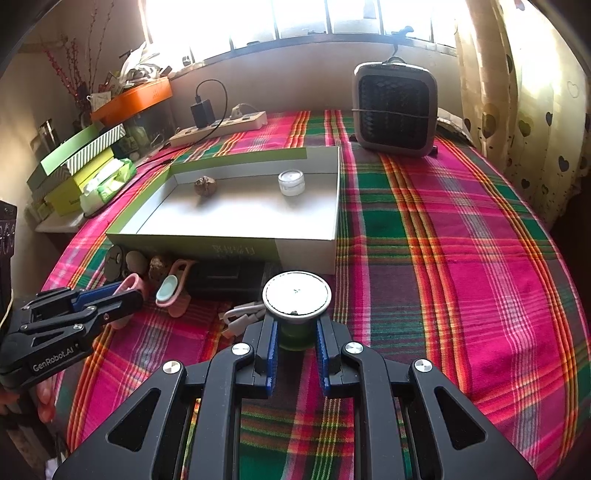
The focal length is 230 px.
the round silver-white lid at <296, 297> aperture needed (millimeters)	33
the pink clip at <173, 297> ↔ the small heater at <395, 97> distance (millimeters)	317
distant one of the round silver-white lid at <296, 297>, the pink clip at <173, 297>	pink clip
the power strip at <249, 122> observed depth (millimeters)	431
